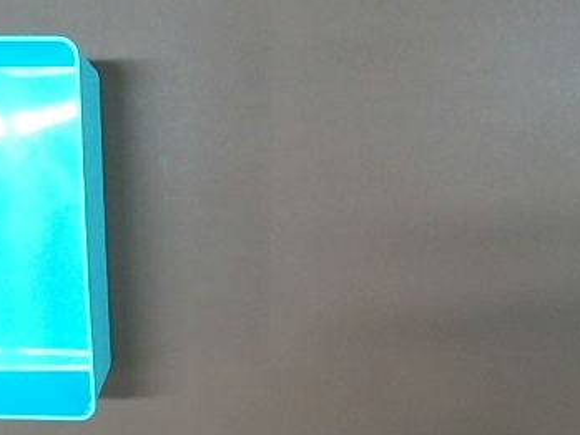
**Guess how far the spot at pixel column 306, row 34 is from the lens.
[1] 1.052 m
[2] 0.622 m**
[2]

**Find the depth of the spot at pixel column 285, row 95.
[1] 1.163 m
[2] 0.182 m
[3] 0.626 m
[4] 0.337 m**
[3]

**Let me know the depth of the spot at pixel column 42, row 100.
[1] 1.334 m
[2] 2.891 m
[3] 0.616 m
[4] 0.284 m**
[3]

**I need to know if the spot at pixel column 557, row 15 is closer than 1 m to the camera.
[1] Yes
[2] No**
[1]

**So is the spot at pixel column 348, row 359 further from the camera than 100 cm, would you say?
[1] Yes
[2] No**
[2]

